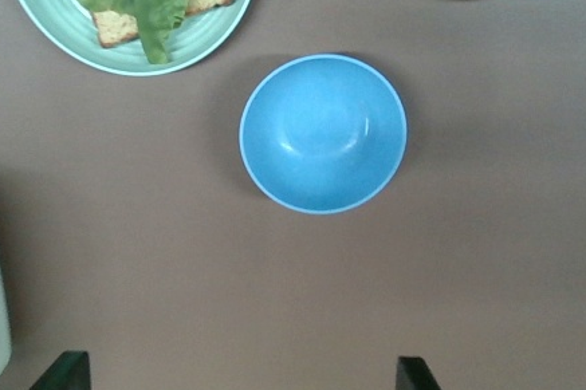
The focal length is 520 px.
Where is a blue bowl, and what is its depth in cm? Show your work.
Position in the image: (323, 121)
Opposite edges: (240, 134), (405, 134)
Apparent size = 405 - 240 = 165 px
Actual size ≈ 13.5 cm
Depth = focal length × actual size / apparent size = 520 × 13.5 / 165 = 42.5 cm
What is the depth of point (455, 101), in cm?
46.9
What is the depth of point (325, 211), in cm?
44.7
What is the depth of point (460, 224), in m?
0.513
